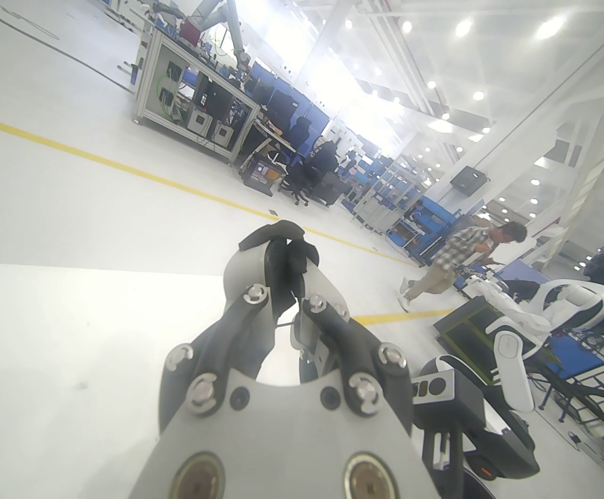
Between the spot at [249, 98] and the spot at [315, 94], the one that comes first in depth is the spot at [249, 98].
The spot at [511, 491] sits 1.60 meters from the camera.
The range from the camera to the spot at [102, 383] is 0.26 meters.
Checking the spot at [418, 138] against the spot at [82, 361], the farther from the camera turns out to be the spot at [418, 138].
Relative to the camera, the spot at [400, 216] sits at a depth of 5.98 meters.
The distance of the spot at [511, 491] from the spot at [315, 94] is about 10.26 meters.
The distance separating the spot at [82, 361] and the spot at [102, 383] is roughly 0.04 meters.
